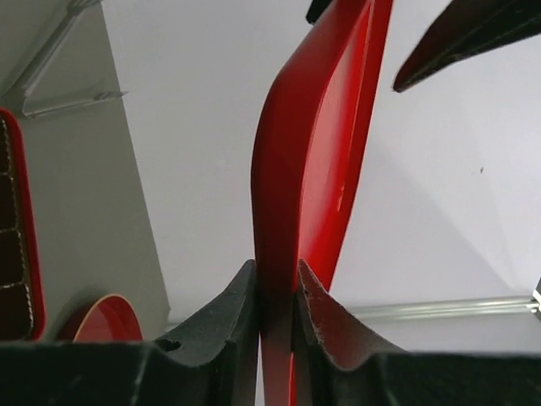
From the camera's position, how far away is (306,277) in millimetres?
118

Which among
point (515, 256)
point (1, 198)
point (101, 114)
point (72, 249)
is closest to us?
point (1, 198)

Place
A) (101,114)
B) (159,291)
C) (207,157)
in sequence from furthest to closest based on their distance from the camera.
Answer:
1. (159,291)
2. (207,157)
3. (101,114)

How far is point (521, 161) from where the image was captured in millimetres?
830

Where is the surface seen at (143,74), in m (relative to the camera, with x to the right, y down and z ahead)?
(-0.224, -0.225, 0.715)

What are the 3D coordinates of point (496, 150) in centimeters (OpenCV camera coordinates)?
(47.4, -11.0, 81.4)

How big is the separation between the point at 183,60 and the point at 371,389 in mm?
737

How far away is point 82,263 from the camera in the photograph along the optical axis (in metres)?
0.53

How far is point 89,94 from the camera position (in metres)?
0.58

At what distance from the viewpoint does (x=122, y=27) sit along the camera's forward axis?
0.68 metres

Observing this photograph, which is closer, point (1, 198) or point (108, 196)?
point (1, 198)

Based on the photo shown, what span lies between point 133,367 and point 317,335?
5.2 centimetres

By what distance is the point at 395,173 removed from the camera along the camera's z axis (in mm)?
834

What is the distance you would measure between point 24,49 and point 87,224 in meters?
0.23

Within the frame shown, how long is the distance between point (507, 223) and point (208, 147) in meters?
0.71

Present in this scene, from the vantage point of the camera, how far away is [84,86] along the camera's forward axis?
568 mm

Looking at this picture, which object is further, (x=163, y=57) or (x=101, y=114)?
(x=163, y=57)

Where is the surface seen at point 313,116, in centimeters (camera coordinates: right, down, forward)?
(1.0, -2.0, 9.1)

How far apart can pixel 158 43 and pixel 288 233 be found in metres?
0.68

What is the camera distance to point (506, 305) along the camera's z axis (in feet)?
3.40

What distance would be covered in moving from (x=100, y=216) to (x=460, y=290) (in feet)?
2.88

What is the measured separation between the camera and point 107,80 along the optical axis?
0.66m

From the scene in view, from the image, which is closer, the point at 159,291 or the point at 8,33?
the point at 8,33
